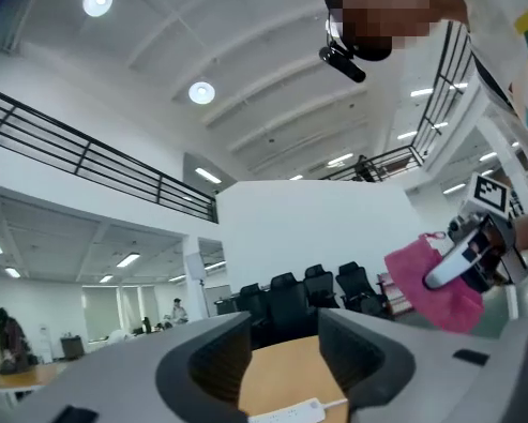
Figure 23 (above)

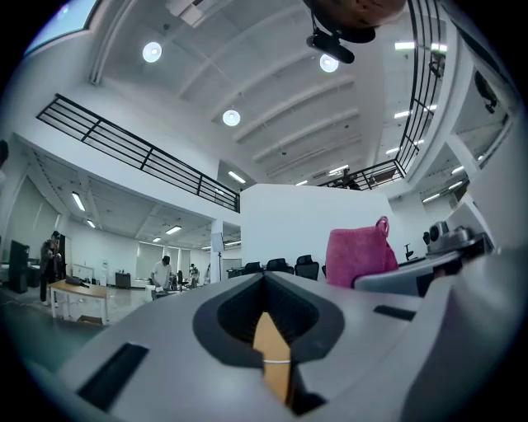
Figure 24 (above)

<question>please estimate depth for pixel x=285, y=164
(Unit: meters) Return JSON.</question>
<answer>{"result_m": 6.27}</answer>
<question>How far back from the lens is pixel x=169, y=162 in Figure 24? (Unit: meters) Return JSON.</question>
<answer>{"result_m": 2.40}</answer>
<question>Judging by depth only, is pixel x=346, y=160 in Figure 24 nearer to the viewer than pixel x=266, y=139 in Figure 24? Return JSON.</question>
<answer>{"result": false}</answer>
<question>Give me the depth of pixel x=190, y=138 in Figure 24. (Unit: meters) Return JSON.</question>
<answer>{"result_m": 3.13}</answer>
